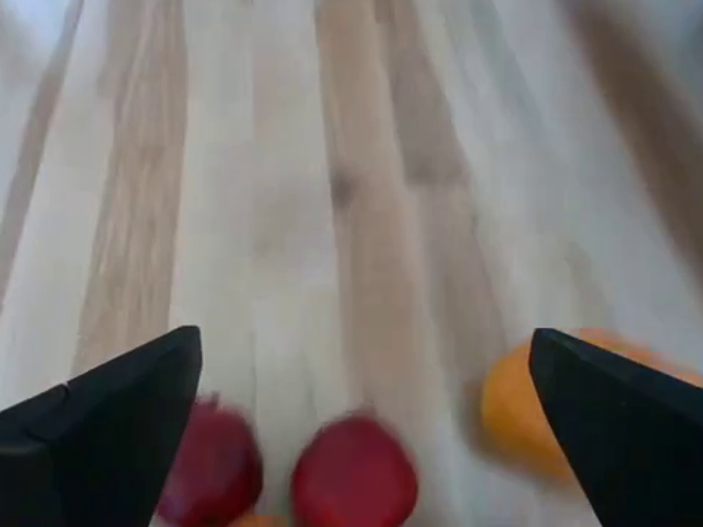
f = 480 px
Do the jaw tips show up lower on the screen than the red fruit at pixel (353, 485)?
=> no
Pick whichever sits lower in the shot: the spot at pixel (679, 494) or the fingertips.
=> the spot at pixel (679, 494)
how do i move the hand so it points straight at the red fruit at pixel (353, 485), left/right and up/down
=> left 1 mm, then down 76 mm
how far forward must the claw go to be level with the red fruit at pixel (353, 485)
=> 34 mm
